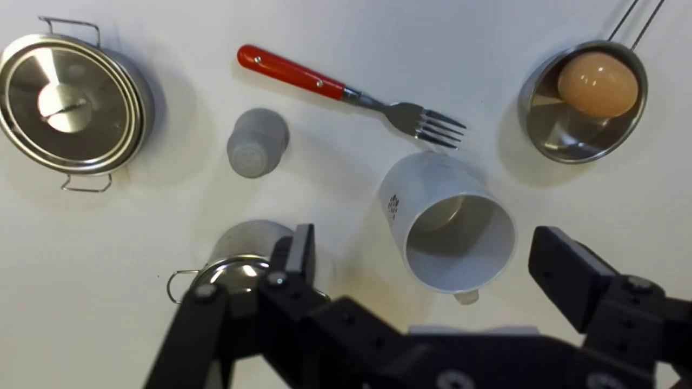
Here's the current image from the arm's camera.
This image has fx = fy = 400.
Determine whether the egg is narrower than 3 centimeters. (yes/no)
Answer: no
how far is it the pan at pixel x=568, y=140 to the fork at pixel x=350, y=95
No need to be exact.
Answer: 19 centimeters
